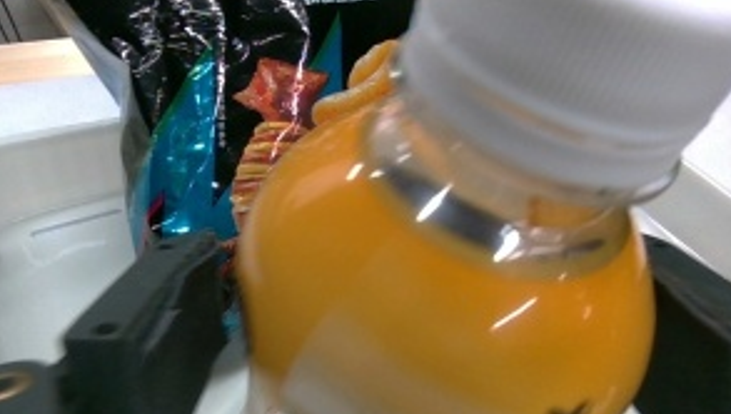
The camera depth at pixel 33,400 is 5.9 cm.
The bottle at 447,303 lies at roughly 6.5 cm from the camera.
The camera depth at pixel 547,337 is 6.6 cm.
The estimated distance from the bottle at 447,303 to pixel 397,13 is 15.5 cm.
Pixel 397,13 appears at a camera distance of 19.7 cm.
Checking pixel 198,185 against pixel 447,380, the farther from the camera turns out to be pixel 198,185.
Of pixel 689,362 and pixel 128,155, the camera is farther from pixel 128,155.
From pixel 128,155 to pixel 198,185 it is 2.7 cm.
